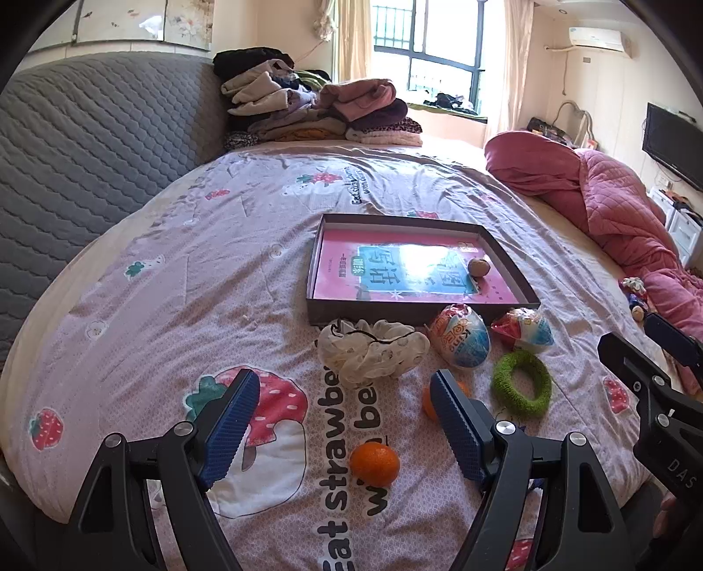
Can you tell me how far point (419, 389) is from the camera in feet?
0.778

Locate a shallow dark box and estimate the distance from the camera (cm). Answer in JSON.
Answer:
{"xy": [395, 309], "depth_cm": 29.0}

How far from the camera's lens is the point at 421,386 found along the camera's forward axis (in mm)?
239

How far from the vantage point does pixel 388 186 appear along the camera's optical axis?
63.1 cm

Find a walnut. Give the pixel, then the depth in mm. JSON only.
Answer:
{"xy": [478, 266], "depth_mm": 363}

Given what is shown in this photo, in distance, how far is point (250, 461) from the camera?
18.1 cm

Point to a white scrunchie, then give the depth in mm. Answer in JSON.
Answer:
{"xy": [374, 351], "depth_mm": 206}

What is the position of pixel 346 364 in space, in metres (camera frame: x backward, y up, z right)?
(-0.214, -0.051, -0.001)

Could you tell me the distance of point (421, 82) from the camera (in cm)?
237.3

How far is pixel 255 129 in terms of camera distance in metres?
1.092

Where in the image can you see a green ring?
(522,383)

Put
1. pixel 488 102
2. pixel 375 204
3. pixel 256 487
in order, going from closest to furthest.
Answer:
pixel 256 487, pixel 375 204, pixel 488 102

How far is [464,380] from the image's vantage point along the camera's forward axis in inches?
9.63

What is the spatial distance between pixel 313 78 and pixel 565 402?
2085 mm

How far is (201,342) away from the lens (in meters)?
0.266

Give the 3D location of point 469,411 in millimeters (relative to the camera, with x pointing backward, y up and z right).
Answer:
(-82, -39, 42)

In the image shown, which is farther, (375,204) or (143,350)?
(375,204)

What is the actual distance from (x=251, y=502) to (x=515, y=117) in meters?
3.483

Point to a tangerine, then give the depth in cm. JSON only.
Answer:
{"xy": [375, 463], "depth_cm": 16.8}

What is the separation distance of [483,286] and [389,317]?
16.8 cm

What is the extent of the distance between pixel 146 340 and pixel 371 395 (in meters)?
0.264

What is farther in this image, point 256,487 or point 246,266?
point 246,266
